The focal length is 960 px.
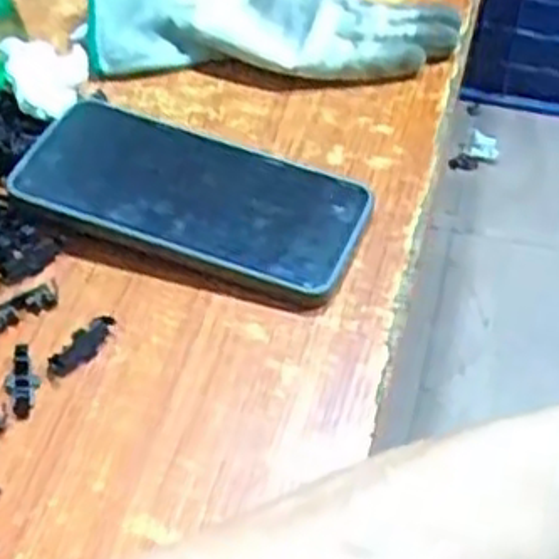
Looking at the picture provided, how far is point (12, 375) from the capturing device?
0.409 m

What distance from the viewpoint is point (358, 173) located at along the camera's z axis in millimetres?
500

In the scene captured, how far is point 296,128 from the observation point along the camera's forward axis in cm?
52.0

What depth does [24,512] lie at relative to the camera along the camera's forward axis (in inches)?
14.52

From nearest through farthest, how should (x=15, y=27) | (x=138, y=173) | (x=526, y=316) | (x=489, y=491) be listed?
(x=489, y=491) → (x=138, y=173) → (x=15, y=27) → (x=526, y=316)

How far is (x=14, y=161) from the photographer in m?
0.496

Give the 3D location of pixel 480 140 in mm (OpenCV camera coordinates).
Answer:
(316, -218, 1515)

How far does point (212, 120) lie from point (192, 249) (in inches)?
4.41

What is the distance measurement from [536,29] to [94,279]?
1200mm

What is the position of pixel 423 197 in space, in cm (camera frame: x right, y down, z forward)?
(7.2, -4.1, 47.8)

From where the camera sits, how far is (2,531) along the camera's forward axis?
1.187 feet

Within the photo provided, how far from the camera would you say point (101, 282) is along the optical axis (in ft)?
1.474

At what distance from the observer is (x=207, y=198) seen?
0.460 metres

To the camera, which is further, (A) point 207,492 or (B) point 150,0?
(B) point 150,0

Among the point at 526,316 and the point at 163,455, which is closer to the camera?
the point at 163,455

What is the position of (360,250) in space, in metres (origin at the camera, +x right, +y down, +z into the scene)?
(0.038, -0.013, 0.455)

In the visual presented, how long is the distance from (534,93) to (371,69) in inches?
43.14

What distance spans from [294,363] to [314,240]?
6.6 centimetres

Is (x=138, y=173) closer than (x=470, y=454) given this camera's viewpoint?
No

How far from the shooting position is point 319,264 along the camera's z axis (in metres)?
0.440

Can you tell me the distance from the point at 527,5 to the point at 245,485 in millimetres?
1246

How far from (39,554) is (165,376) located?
92 millimetres

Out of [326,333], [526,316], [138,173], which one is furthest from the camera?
[526,316]
